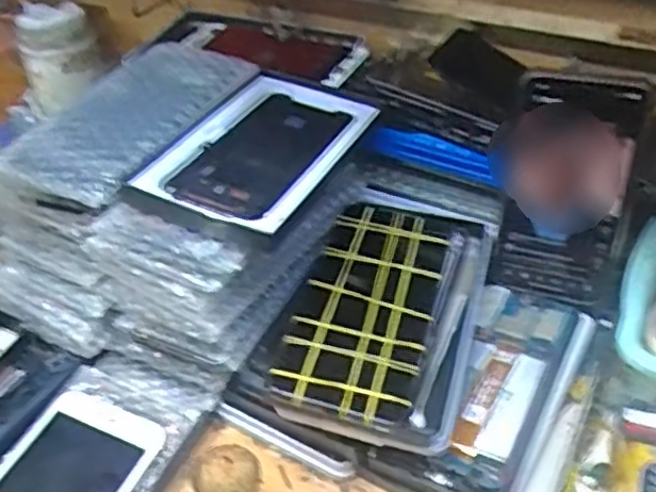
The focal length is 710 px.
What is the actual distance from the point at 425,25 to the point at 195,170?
0.771ft

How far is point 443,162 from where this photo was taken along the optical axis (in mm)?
491

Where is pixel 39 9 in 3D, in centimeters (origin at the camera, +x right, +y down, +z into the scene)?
(-24.9, -20.5, 59.8)

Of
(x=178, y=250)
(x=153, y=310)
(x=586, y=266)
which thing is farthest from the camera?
(x=586, y=266)

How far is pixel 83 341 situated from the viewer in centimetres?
45.6

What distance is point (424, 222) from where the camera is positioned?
1.548 feet

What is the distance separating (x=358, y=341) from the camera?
1.312 feet

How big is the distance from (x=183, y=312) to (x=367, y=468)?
0.464 feet

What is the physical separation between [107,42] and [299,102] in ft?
0.854

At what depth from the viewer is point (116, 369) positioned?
46.6 centimetres

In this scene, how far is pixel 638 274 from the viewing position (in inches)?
17.76

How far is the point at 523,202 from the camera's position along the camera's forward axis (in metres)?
0.465

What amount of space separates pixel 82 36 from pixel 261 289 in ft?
1.112

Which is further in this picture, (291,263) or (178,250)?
(291,263)

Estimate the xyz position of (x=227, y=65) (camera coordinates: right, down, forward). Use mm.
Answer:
(-68, -121, 472)

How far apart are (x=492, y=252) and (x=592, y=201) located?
0.072 metres

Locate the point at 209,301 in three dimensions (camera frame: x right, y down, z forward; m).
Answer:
(-0.069, 0.032, 0.406)

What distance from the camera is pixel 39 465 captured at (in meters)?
0.398

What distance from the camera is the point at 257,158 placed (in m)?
0.429

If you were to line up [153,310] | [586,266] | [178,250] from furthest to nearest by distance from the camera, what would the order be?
[586,266] → [153,310] → [178,250]

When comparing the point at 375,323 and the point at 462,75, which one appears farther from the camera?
the point at 462,75

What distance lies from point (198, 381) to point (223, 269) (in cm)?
10.4

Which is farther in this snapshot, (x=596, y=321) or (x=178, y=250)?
(x=596, y=321)
